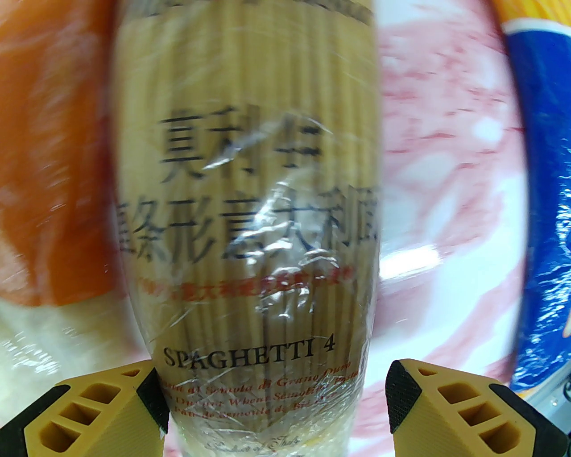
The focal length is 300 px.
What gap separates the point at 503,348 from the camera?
125mm

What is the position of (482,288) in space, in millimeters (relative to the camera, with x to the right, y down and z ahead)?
(94, 27, 111)

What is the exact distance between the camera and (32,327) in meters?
0.084

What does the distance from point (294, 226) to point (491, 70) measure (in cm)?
11.3

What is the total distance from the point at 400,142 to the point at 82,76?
106 millimetres

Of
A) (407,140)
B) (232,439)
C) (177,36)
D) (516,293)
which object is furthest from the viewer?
(516,293)

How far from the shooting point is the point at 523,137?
9.4cm

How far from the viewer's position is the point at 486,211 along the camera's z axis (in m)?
0.101

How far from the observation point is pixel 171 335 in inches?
2.45

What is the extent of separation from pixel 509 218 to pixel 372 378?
0.314 ft

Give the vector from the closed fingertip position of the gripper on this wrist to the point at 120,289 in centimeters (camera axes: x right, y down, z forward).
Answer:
(-5.2, -2.4, 0.6)

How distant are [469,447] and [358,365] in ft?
0.137

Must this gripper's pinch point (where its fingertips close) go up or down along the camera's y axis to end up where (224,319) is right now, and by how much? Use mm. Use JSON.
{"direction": "up", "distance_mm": 27}

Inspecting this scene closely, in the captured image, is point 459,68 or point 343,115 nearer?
point 343,115

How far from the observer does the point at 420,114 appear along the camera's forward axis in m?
0.090

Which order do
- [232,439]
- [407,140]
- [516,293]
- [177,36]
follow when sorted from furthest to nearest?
1. [516,293]
2. [407,140]
3. [232,439]
4. [177,36]

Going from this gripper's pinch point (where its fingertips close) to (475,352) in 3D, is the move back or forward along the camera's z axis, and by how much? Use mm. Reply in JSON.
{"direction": "forward", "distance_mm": 30}

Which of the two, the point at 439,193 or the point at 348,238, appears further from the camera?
the point at 439,193

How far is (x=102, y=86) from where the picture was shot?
7.6 cm

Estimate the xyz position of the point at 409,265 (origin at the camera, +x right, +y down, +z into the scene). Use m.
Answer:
(0.049, 0.013, 0.104)

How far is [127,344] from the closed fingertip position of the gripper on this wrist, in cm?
5.6

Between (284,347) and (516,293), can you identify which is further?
(516,293)

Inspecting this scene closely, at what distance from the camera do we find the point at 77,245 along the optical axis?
80 millimetres

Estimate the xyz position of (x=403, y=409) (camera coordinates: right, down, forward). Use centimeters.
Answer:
(4.0, 5.6, 7.5)

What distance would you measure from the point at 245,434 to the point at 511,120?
0.155 m

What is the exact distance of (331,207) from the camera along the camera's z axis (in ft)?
0.206

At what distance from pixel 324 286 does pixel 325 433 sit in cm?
5.2
